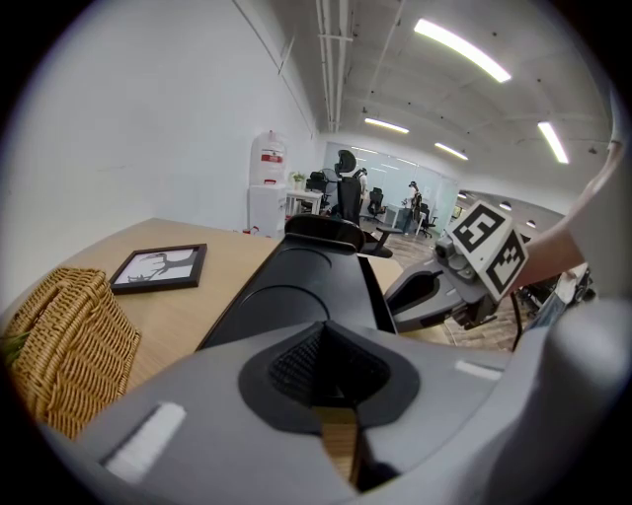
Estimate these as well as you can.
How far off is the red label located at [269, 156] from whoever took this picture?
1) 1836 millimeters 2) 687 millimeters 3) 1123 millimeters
3)
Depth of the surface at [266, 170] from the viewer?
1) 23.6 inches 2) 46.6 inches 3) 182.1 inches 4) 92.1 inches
2)
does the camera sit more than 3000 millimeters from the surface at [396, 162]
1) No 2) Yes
2)
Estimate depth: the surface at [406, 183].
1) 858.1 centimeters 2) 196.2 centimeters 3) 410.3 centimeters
3)
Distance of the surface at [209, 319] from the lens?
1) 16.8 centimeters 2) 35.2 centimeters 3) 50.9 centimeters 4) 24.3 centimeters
1)
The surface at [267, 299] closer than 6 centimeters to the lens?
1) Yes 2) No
2)
